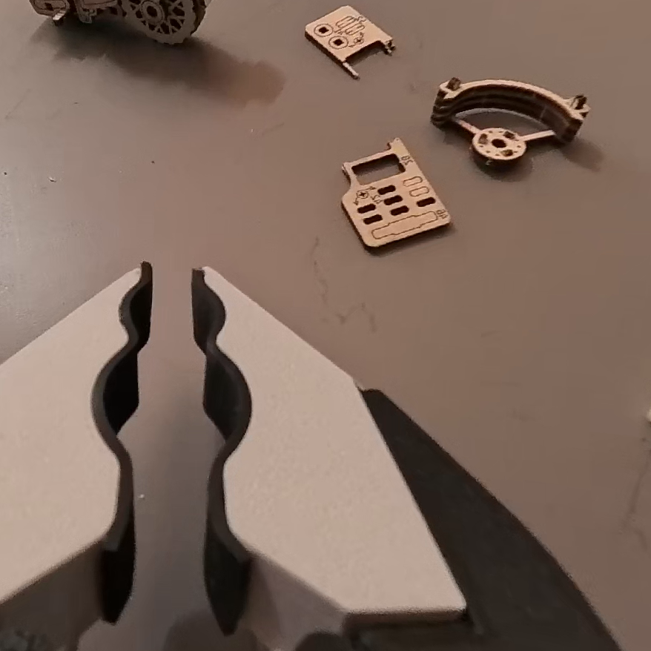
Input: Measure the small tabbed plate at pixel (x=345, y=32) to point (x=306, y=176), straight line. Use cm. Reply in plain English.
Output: Estimated: 6.9 cm.
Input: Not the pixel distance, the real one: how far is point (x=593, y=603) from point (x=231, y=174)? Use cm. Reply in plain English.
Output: The distance is about 15.8 cm.
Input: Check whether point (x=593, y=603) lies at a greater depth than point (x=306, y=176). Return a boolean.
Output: False
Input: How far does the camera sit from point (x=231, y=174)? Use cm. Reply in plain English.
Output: Estimated at 20.8 cm.
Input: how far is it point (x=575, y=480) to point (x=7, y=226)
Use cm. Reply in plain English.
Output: I get 18.8 cm.
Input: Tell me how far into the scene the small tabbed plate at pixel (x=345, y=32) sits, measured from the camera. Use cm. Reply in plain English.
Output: About 23.9 cm from the camera.
